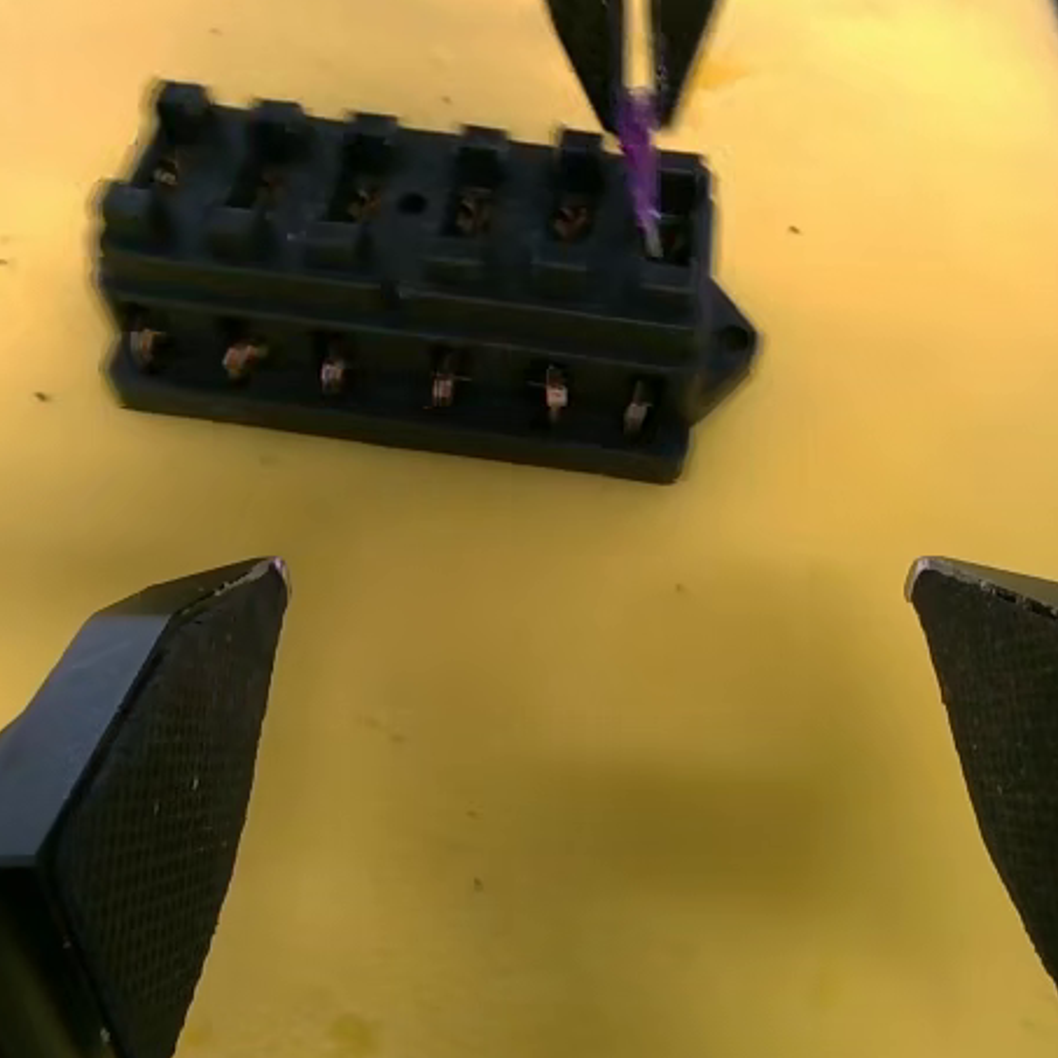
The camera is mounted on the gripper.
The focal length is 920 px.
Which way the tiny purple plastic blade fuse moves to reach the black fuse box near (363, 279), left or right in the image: left.
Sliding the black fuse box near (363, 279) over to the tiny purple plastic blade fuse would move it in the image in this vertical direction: up.
